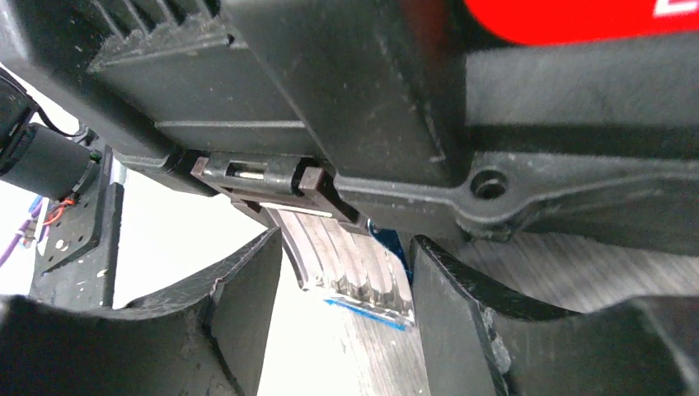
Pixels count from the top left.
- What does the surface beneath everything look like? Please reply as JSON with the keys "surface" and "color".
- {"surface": "flat, pale surface", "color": "white to light grey"}
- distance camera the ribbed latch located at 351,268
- 153 millimeters.
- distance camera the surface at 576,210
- 63 millimeters.
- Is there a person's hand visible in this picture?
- No, there isn't.
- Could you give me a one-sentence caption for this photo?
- Black gripper fingers reach toward a ribbed latch on a black plastic case.
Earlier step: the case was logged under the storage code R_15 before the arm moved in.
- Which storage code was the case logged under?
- The case was logged under storage code R_15.
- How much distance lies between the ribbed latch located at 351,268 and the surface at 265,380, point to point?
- 90 millimeters.
